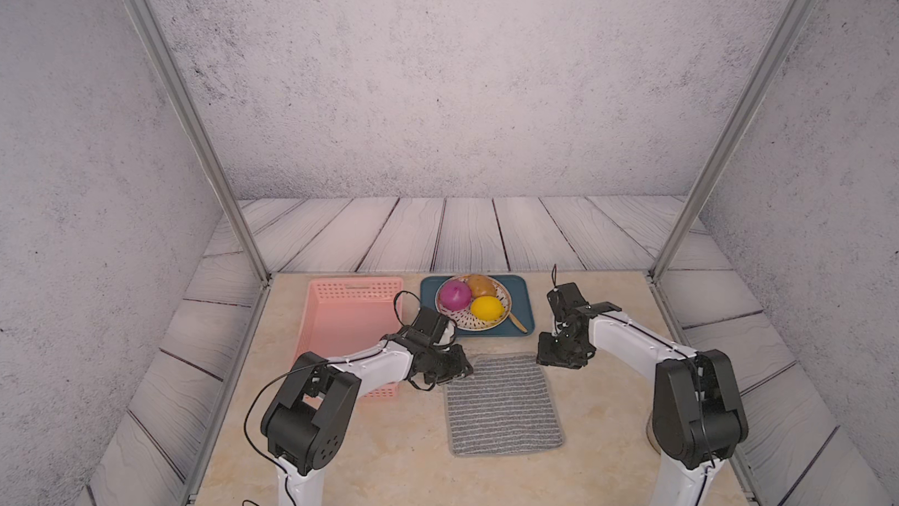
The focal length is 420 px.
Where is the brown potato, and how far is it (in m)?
(481, 285), 1.138 m
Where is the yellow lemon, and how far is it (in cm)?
(485, 308), 110.0 cm
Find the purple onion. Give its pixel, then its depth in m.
(455, 295), 1.095 m
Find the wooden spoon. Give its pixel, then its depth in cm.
(513, 318), 112.5 cm
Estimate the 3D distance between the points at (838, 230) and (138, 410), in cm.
126.3
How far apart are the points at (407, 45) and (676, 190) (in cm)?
74.4
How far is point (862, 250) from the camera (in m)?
0.665
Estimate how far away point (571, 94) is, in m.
0.891
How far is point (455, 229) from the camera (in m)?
1.156
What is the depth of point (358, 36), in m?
0.810
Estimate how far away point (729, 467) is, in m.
0.874
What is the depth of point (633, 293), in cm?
121.1
